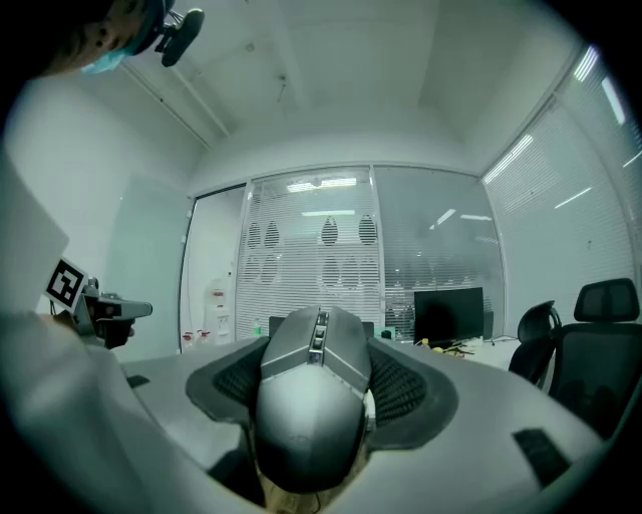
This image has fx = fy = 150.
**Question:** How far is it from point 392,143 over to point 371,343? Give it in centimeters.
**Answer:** About 184.5 centimeters apart.

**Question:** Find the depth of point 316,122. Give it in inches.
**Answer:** About 55.5 inches.

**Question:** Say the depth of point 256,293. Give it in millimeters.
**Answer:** I'd say 1225 millimeters.

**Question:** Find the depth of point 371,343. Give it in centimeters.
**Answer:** 8.7 centimeters from the camera.

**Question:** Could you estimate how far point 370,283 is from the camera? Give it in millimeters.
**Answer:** Depth: 1107 millimeters.

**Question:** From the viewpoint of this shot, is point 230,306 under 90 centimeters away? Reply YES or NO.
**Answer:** NO

